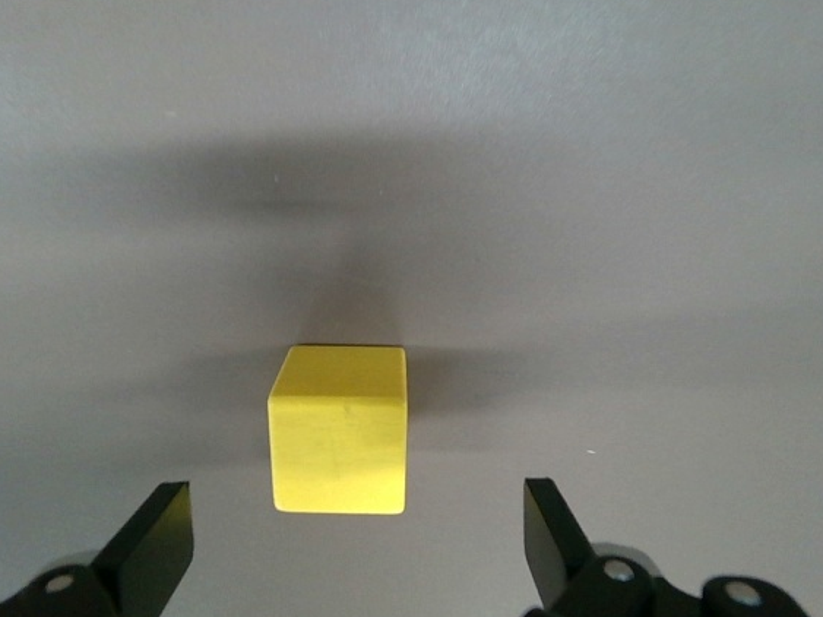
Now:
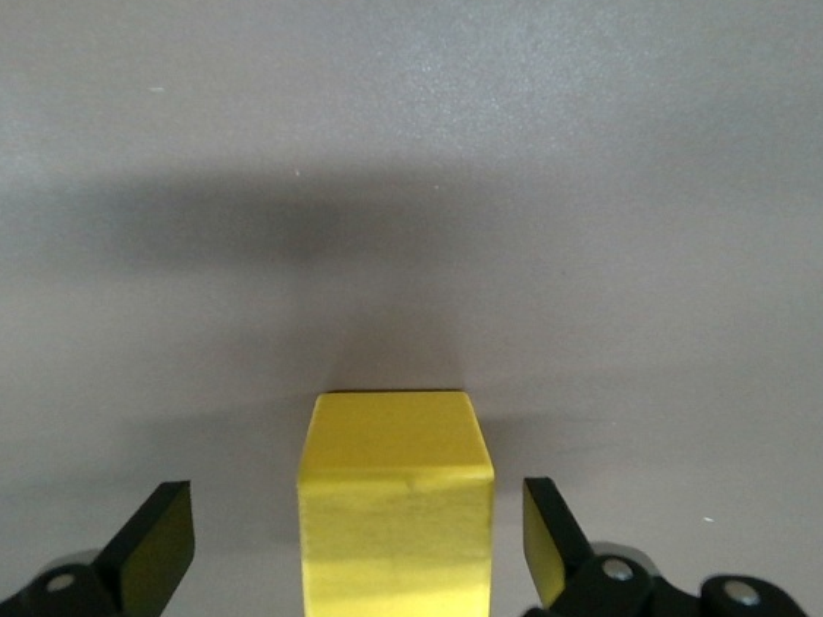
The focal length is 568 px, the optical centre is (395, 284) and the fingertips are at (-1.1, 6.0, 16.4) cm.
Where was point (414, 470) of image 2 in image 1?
[351, 399]
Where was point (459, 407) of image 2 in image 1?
[395, 357]
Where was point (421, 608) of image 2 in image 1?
[356, 498]
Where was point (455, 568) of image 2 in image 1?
[379, 469]
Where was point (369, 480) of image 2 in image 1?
[319, 405]
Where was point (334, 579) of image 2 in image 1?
[293, 475]
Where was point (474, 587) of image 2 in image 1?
[393, 483]
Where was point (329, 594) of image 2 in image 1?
[290, 485]
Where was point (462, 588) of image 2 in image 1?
[385, 484]
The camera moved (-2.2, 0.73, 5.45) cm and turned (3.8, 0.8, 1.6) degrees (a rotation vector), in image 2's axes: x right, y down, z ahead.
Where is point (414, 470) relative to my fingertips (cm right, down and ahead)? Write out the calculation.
Same point in image 1: (351, 399)
Lens distortion: small
Without the rotation = (351, 399) rotated by (-3.8, -0.8, -1.6) degrees = (346, 440)
Shift in x = 346 − 414 = -68 px
Pixels from centre = 346 − 395 = -49 px
Depth = (focal length × move right − pixels from centre × move ahead) / shift = (568 × (-2.2) − (-49) × 5.45) / (-68) = (-1249.6 − (-267.05)) / (-68) = -982.55 / (-68) = 14.4 cm
Right of the camera = (x − centre x) × depth / focal length = (414 − 395) × 14.4 / 568 = 0.5 cm
Down from the camera = (y − centre y) × depth / focal length = (470 − 284) × 14.4 / 568 = 4.7 cm
Offset = (right, down, depth) − fingertips = (0.5, 4.7, 14.4) − (-1.1, 6.0, 16.4) = (1.6, -1.3, -2.0) cm
Would closing now pinch that exact spot? maybe
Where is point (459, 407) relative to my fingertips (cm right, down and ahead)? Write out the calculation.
Same point in image 1: (395, 357)
Lens distortion: small
Without the rotation = (395, 357) rotated by (-3.8, -0.8, -1.6) degrees = (390, 396)
Shift in x = 390 − 459 = -69 px
Pixels from centre = 390 − 395 = -5 px
Depth = (focal length × move right − pixels from centre × move ahead) / shift = (568 × (-2.2) − (-5) × 5.45) / (-69) = (-1249.6 − (-27.25)) / (-69) = -1222.35 / (-69) = 17.7 cm
Right of the camera = (x − centre x) × depth / focal length = (459 − 395) × 17.7 / 568 = 2.0 cm
Down from the camera = (y − centre y) × depth / focal length = (407 − 284) × 17.7 / 568 = 3.8 cm
Offset = (right, down, depth) − fingertips = (2.0, 3.8, 17.7) − (-1.1, 6.0, 16.4) = (3.1, -2.2, 1.3) cm
Would closing now pinch that exact spot? no
